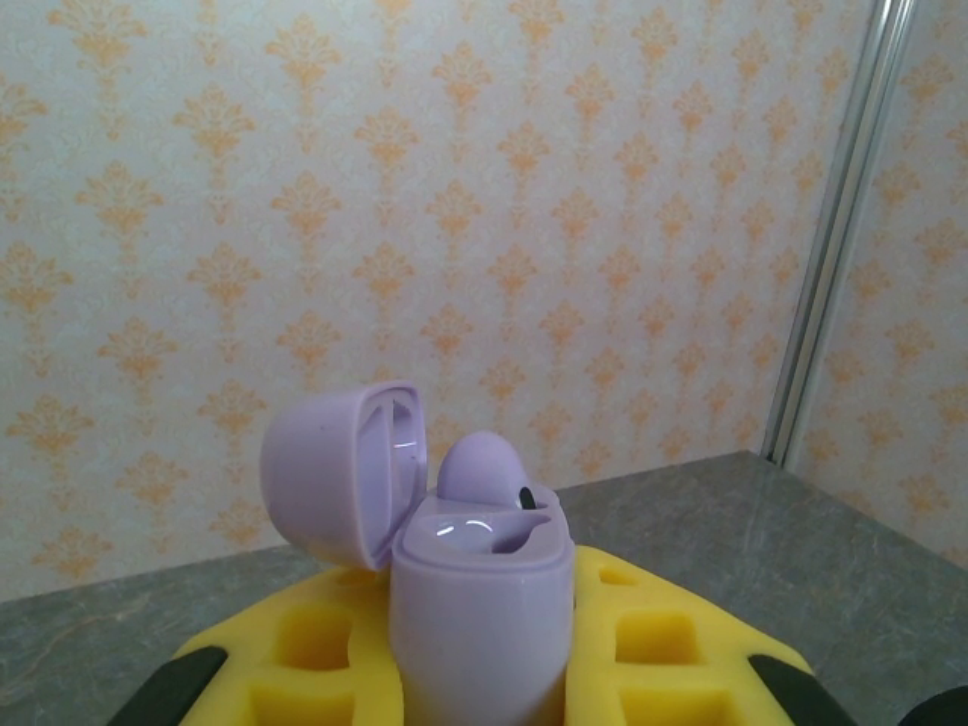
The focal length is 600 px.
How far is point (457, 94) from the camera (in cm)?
55.1
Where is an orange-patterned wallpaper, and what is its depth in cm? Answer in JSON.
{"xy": [533, 207], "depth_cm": 62.3}
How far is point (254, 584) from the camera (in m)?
0.560
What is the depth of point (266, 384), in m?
0.563
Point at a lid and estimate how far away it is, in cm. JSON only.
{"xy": [344, 454], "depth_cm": 6.1}
